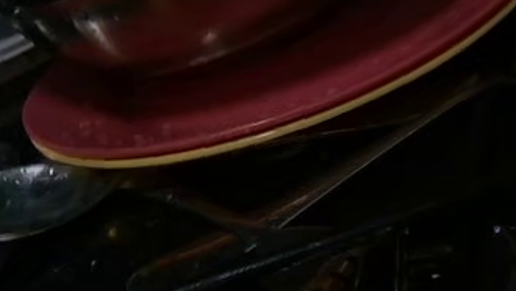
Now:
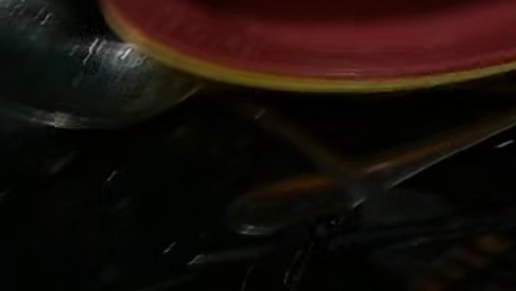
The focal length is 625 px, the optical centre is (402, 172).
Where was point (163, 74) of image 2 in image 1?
[86, 181]
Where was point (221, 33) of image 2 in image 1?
[129, 132]
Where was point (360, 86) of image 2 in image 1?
[237, 143]
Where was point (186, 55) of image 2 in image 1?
[90, 154]
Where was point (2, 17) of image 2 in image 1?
out of view
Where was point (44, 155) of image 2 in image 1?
out of view
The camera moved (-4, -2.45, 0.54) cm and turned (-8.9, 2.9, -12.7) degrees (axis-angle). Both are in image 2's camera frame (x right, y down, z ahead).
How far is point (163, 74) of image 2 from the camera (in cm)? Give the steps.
In image 1: (86, 181)
Lens distortion: small
Corrected for the turn = (86, 181) rotated by (8.9, -2.9, 12.7) degrees = (56, 6)
Parallax in x = 56 − 163 = -107 px
Pixels from centre = 56 − 402 = -346 px
Depth = (focal length × move right − pixels from centre × move ahead) ÷ parallax = (625 × (-4) − (-346) × 0.54) ÷ (-107) = (-2500 − (-186.84)) ÷ (-107) = -2313.16 ÷ (-107) = 21.6 cm
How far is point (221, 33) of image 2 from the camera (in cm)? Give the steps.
In image 1: (129, 132)
Lens distortion: small
Corrected for the turn = (129, 132) rotated by (8.9, -2.9, 12.7) degrees = (109, -35)
Parallax in x = 109 − 221 = -112 px
Pixels from centre = 109 − 402 = -293 px
Depth = (focal length × move right − pixels from centre × move ahead) ÷ parallax = (625 × (-4) − (-293) × 0.54) ÷ (-112) = (-2500 − (-158.22)) ÷ (-112) = -2341.78 ÷ (-112) = 20.9 cm
